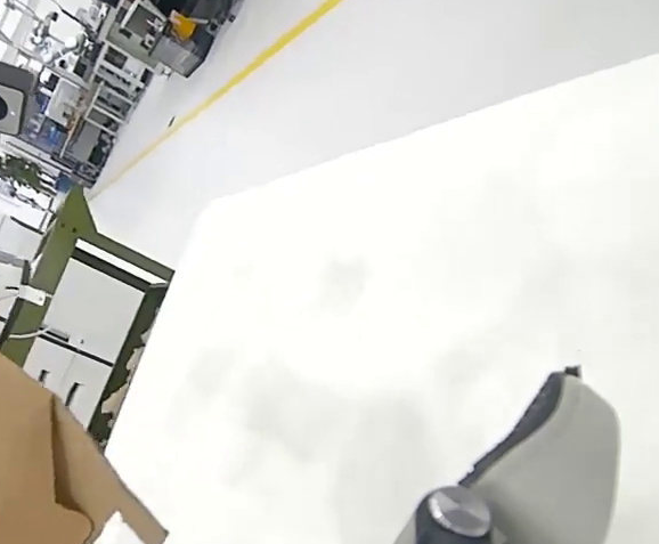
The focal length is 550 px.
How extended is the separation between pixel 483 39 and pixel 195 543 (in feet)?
4.723

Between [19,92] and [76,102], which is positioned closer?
[19,92]

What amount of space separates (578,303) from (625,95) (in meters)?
0.112

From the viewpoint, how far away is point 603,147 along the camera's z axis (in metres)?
0.313

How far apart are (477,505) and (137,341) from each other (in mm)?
1320

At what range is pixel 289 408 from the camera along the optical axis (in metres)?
0.427

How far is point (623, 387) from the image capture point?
0.249 meters

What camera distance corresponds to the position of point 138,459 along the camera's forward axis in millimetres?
616

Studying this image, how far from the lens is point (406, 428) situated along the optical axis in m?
0.329

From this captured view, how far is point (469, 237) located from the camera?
359 millimetres

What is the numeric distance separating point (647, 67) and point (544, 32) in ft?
3.869

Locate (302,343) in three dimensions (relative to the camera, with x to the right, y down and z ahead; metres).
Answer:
(-0.024, 0.059, 0.452)

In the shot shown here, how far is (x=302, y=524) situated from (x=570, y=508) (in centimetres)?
31.3

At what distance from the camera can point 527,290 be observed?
0.309 m

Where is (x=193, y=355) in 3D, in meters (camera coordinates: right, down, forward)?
(-0.160, 0.097, 0.618)

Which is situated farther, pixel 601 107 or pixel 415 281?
pixel 415 281

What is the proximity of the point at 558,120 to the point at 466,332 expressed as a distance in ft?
0.417

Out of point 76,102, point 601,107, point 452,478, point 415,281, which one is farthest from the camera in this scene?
point 76,102

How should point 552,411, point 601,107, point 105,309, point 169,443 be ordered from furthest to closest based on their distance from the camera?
point 105,309 → point 169,443 → point 601,107 → point 552,411

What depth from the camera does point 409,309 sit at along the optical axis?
0.371 metres

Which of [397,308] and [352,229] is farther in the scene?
[352,229]

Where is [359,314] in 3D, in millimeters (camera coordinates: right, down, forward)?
(19, 32, 411)

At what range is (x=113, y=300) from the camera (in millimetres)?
1240
